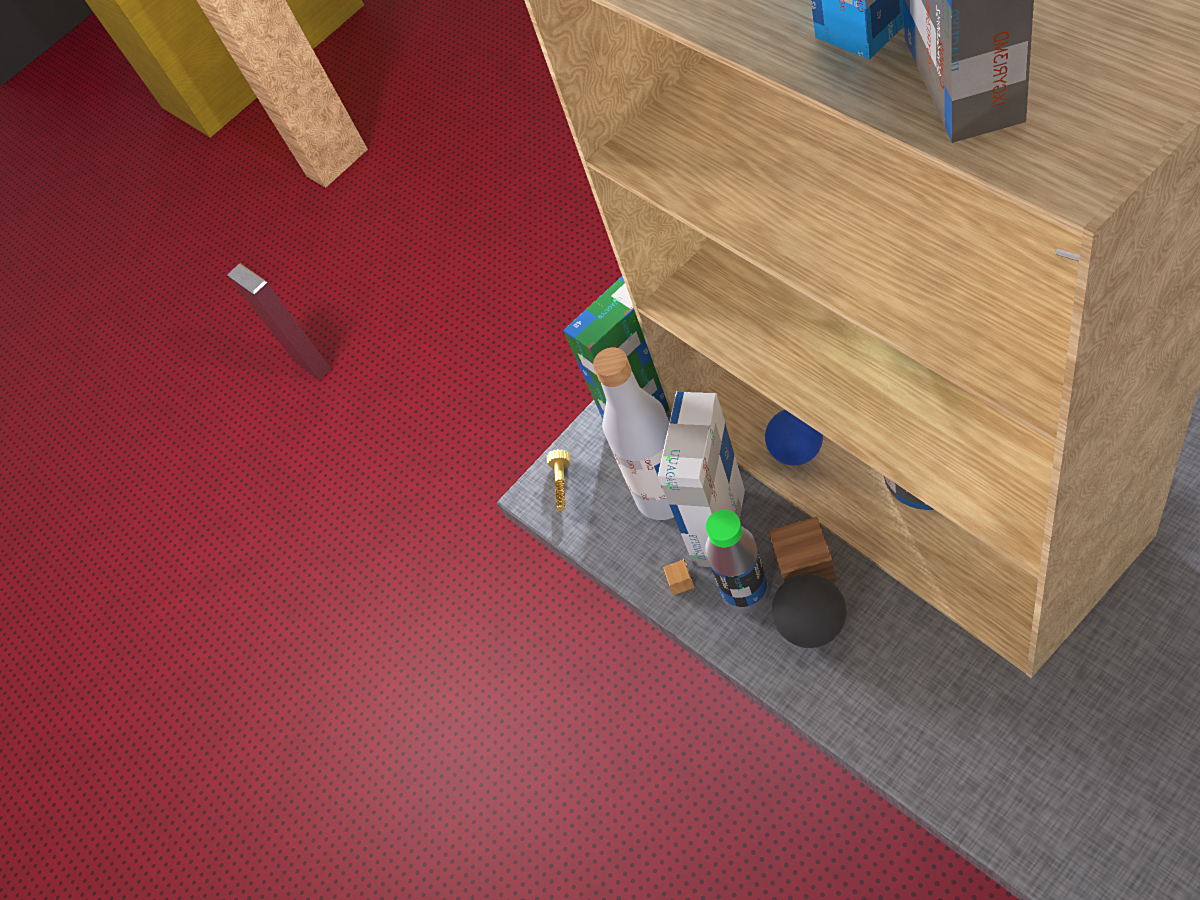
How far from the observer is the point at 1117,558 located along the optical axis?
3.276ft

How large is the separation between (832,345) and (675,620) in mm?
305

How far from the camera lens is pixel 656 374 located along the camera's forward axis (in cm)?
121.0

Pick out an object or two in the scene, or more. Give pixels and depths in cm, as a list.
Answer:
- bolt (559, 464): 124.2 cm
- block (802, 550): 108.6 cm

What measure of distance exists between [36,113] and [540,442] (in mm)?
2063

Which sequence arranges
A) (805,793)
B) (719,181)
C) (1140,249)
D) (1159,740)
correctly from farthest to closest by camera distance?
(805,793)
(1159,740)
(719,181)
(1140,249)

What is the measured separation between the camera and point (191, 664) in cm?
225.7

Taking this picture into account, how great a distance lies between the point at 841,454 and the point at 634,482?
21.2 centimetres

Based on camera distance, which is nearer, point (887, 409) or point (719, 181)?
point (719, 181)

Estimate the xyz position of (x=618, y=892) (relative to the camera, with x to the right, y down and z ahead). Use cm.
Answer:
(2.9, 68.5, 183.6)

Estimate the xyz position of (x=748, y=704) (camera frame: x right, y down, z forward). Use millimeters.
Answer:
(243, 417, 1945)

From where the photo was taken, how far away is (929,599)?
1.075 metres

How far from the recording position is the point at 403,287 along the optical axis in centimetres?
265.4

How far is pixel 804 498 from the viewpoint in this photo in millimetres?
1162

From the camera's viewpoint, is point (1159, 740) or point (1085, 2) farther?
point (1159, 740)

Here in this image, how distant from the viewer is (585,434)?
1275 mm

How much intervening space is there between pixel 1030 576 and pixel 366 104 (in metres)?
2.421

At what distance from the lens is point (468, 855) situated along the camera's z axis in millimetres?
1926
